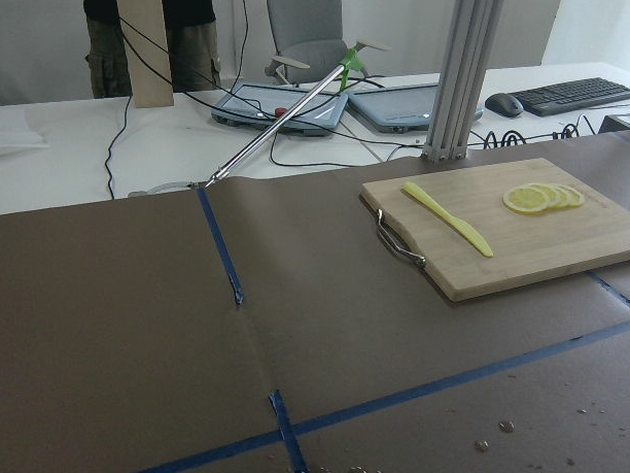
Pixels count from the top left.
### From this vantage point, how far off is the spot at <431, 209>? Give it in meters. A rough figure will do. Number only.
0.63

### From this vantage point, how far off is the spot at <294, 235>? Give it in meters. A rough figure will do. Number only.
0.59

### From this vantage point, how far off is the spot at <551, 353>? Give it in meters. A rough figure will do. Number only.
0.46

